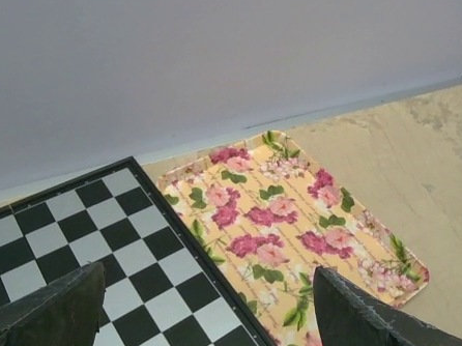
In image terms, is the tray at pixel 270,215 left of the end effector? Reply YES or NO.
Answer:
NO
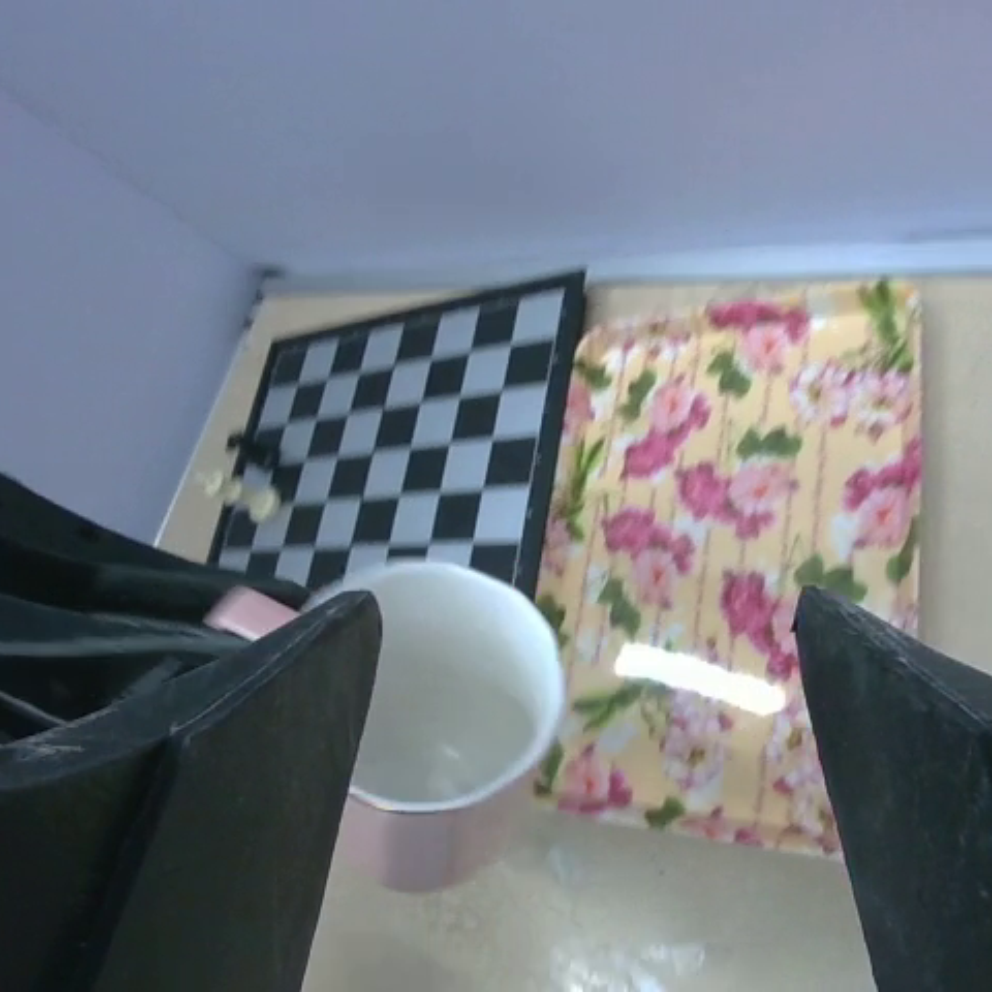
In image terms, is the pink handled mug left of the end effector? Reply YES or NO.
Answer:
YES
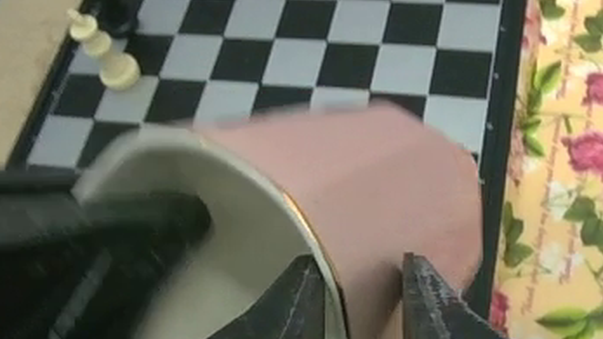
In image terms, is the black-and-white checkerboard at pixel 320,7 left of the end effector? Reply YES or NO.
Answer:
YES
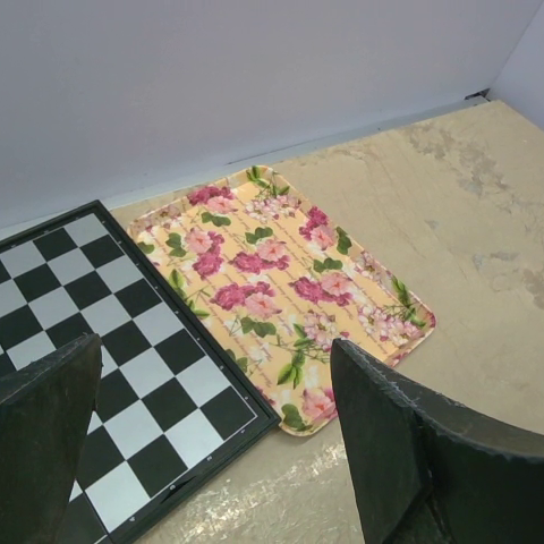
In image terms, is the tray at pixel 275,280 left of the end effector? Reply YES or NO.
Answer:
NO
